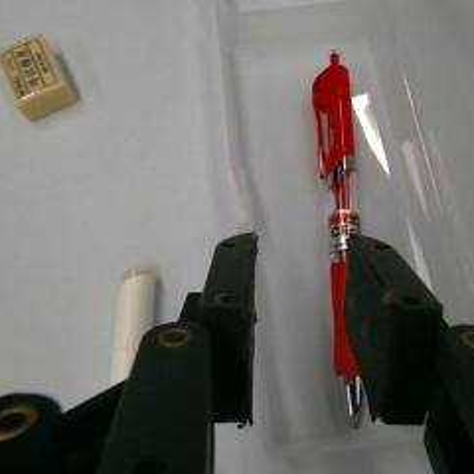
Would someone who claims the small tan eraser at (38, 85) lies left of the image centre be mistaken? no
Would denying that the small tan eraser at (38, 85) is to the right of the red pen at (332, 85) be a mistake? no
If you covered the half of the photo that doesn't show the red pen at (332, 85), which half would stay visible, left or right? right
